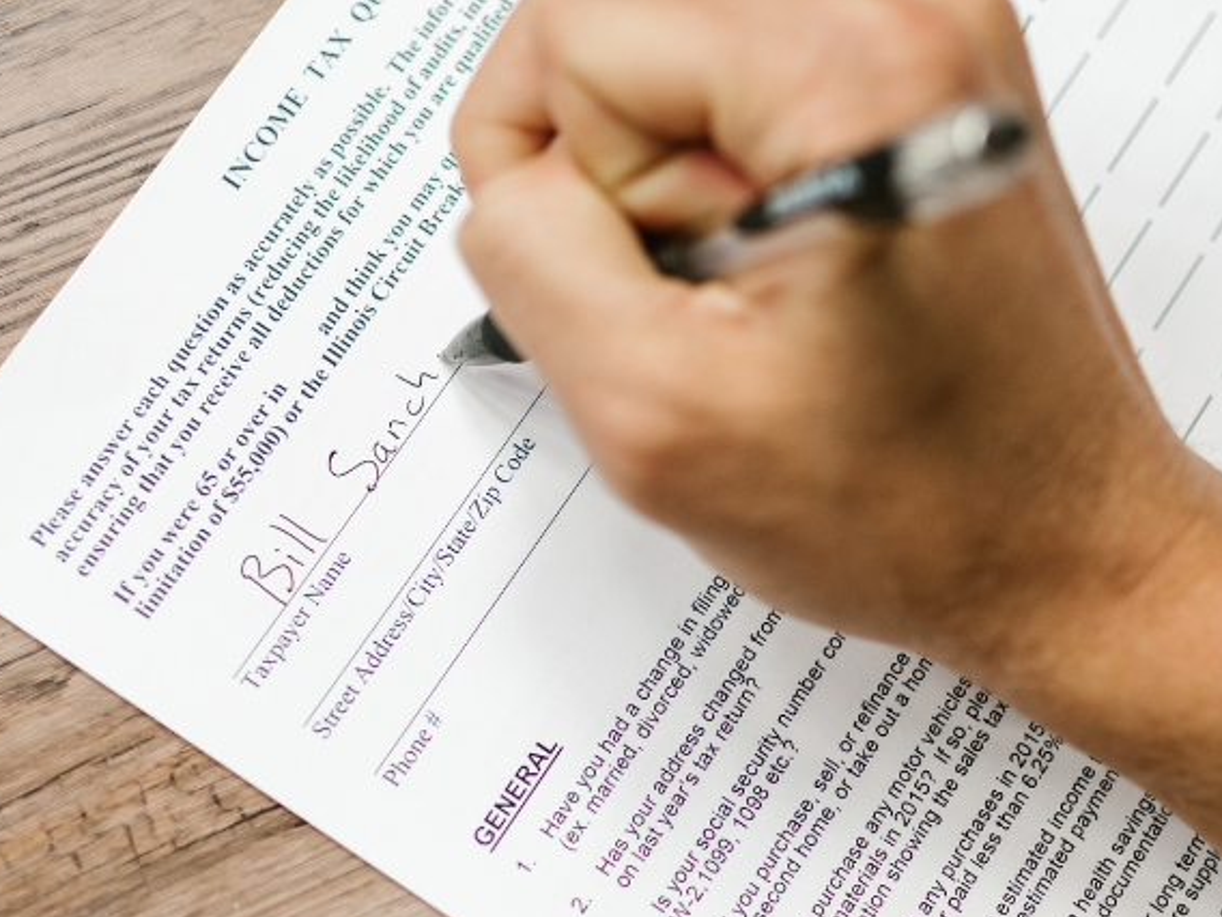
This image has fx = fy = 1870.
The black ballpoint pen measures 0.4 inches across.
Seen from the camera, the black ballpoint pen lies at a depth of 10.9 inches.
